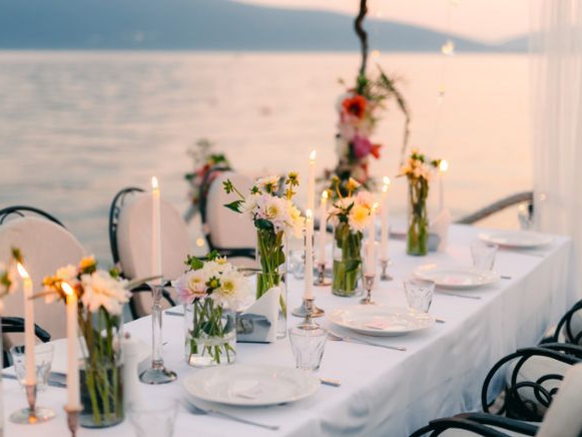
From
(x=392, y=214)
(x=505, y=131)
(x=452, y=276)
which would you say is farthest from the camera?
(x=505, y=131)

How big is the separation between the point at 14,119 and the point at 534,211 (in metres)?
9.46

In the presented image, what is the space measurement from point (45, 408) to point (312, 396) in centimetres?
52

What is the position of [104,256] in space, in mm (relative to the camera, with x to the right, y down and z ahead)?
(-1676, 338, 7841)

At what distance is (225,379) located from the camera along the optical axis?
1.81 meters

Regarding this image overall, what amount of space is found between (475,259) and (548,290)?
503 millimetres

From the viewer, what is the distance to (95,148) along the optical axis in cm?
1180

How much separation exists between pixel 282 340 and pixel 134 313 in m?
1.15

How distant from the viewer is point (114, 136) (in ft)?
42.3

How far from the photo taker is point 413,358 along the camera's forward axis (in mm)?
2089

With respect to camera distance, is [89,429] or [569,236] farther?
[569,236]

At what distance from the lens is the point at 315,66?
19.9 m

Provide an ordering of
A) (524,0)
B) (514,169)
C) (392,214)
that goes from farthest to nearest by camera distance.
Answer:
(514,169) → (392,214) → (524,0)

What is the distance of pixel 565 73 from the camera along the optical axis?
427 centimetres

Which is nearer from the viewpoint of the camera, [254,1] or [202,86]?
[254,1]

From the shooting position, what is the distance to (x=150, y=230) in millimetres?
3330

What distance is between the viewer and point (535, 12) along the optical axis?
4.30 m

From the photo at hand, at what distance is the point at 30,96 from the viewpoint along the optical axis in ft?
44.8

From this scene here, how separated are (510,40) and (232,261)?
6.32ft

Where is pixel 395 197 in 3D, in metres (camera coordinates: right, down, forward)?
(1.24, -0.25, 10.47)

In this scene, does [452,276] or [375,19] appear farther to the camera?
[375,19]

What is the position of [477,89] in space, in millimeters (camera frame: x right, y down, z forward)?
(3634, -2511, 17123)

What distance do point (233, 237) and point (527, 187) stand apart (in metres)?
7.79
